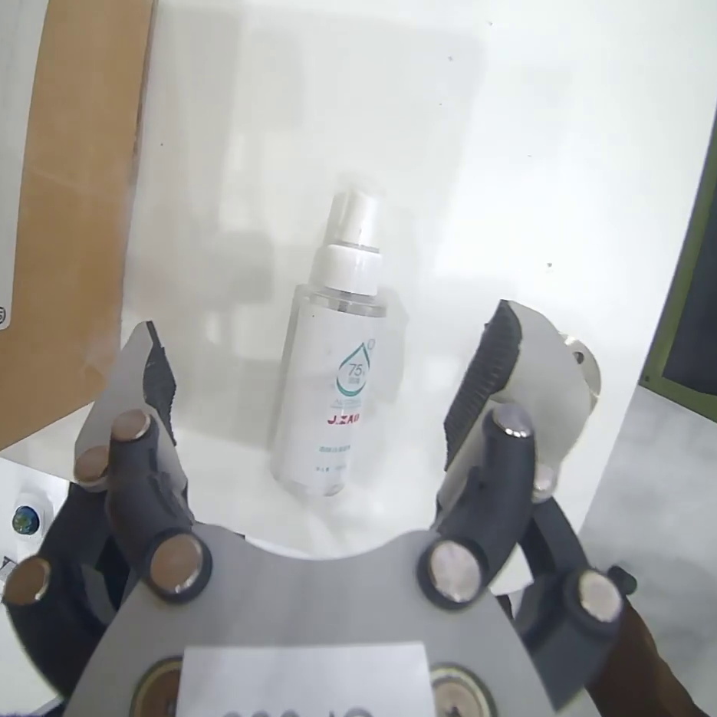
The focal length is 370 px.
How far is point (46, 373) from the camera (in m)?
0.163
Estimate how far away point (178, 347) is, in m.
0.209
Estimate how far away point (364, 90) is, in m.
0.174
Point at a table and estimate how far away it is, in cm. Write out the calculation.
Position in the image: (385, 78)
Edges: (133, 218), (678, 250)
Span in pixels = sqrt((678 - 133)**2 + (250 - 218)**2) = 546 px
Real span ~ 27.7 cm
Depth = focal length * real span / span in pixels = 370 * 27.7 / 546 = 18.8 cm
